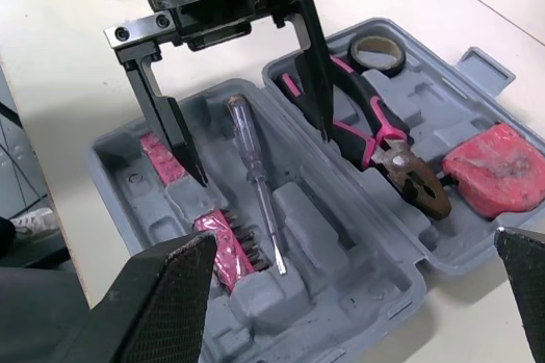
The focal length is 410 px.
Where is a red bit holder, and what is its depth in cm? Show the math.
Pixel: (502, 175)
Endpoints: (474, 137), (528, 210)
Apparent size = √((528 − 474)² + (210 − 137)²) = 91 px
Actual size ≈ 5.7 cm
Depth = focal length × actual size / apparent size = 410 × 5.7 / 91 = 25.7 cm
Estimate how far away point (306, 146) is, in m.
0.257
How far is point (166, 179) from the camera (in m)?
0.247
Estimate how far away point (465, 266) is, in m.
0.215
